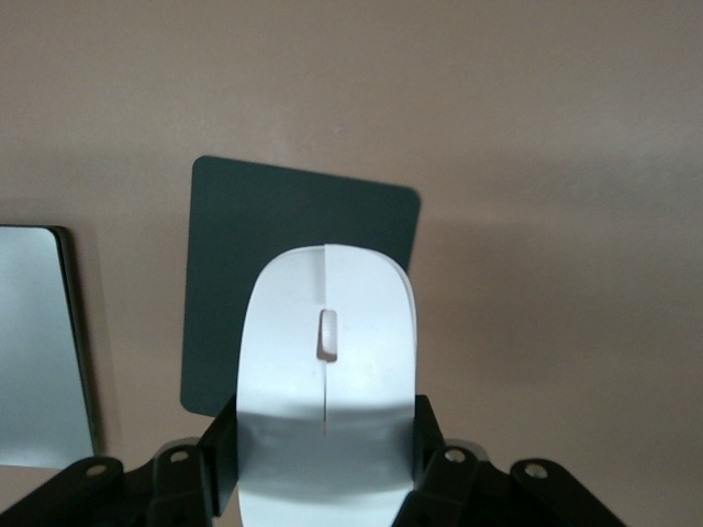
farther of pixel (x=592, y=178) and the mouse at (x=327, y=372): Pixel (x=592, y=178).
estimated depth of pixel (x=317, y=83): 280 millimeters.
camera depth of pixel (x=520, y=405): 319 millimeters.
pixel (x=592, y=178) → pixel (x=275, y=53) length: 224 millimeters.
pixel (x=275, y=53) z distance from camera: 278 millimeters.
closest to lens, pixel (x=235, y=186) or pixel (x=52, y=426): Pixel (x=235, y=186).
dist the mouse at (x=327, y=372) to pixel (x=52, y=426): 350 millimeters.
